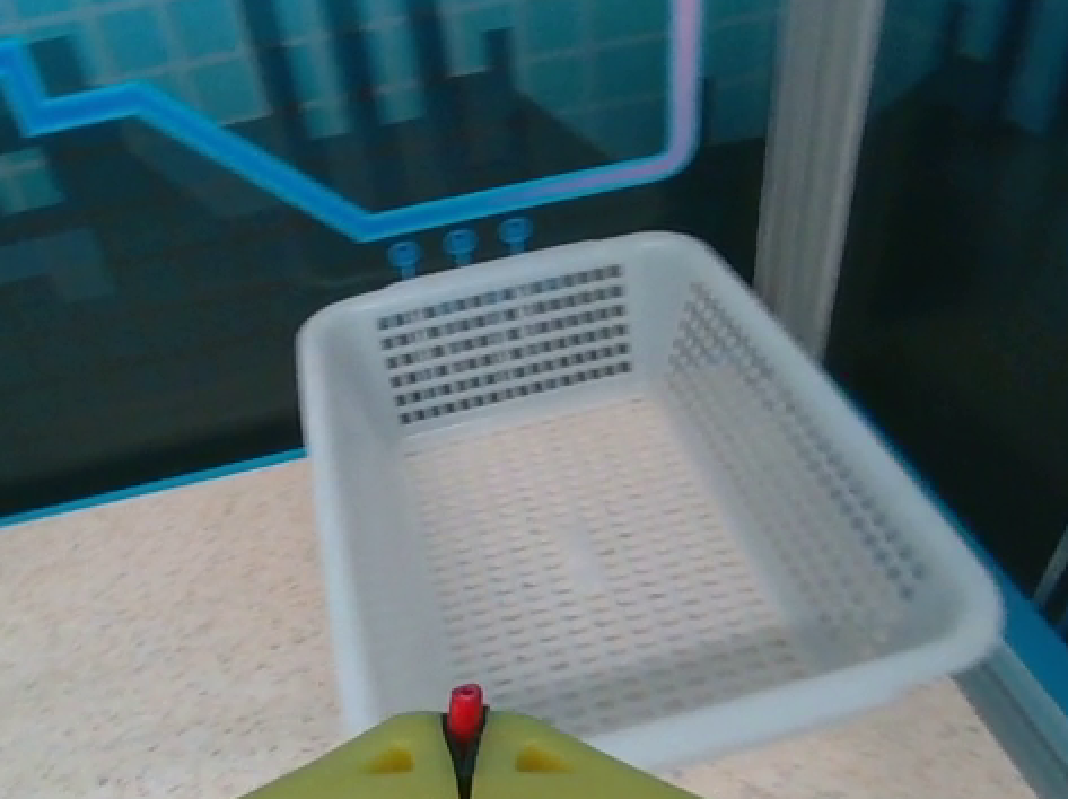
### What's the white basket's width?
A. 0.12 m B. 0.56 m C. 0.26 m D. 0.06 m
C

